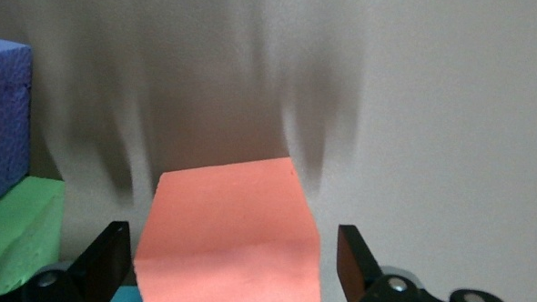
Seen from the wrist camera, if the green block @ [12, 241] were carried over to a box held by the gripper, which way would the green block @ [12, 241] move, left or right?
right
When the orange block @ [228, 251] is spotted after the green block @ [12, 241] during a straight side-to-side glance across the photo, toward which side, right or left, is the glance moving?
right
